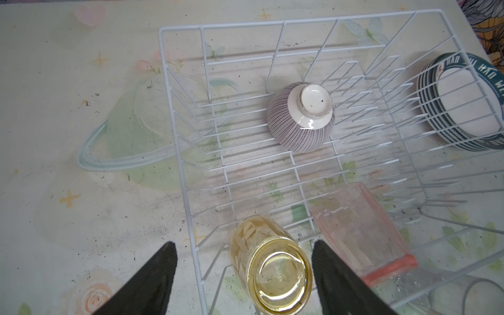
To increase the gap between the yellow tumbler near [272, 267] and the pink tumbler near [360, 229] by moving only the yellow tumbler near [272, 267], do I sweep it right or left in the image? left
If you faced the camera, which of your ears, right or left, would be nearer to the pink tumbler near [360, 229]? left
